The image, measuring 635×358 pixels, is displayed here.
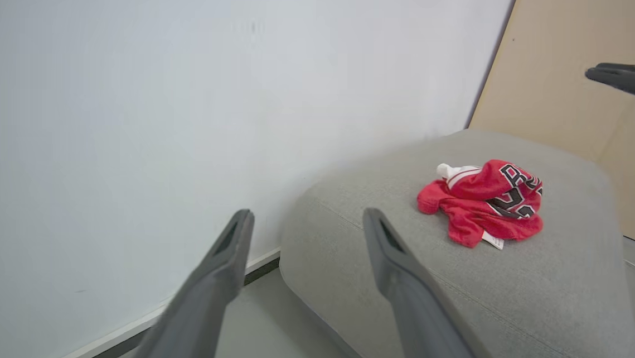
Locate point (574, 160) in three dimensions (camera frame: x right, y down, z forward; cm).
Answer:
(74.8, -5.5, 80.3)

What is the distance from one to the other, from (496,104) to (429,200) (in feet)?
3.670

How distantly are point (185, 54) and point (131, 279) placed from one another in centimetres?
40.9

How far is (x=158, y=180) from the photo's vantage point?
44.2 centimetres

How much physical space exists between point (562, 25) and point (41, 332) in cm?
177.8

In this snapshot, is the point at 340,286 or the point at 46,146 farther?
the point at 340,286

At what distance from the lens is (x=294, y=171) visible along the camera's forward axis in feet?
2.280

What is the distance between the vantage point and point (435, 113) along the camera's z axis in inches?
46.06

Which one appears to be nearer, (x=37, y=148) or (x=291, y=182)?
(x=37, y=148)

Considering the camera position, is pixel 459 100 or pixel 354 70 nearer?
pixel 354 70

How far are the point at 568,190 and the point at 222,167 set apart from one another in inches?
29.45

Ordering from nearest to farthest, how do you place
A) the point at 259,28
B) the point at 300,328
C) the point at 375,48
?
the point at 259,28 < the point at 300,328 < the point at 375,48

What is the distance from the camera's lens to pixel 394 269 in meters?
0.078

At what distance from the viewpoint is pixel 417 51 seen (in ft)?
2.816

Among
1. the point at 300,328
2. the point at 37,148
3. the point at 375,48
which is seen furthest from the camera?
the point at 375,48

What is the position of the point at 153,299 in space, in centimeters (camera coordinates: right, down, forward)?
(-33.9, 24.8, 52.3)

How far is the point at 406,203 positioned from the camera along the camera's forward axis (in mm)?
505

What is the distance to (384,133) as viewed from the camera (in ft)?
3.088

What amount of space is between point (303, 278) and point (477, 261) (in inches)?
12.69

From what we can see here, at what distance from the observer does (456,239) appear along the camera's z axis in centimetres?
42.0

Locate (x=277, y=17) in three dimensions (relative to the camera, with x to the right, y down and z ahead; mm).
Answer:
(-71, -289, 494)

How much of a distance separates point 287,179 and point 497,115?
45.18 inches

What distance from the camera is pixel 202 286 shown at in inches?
2.69
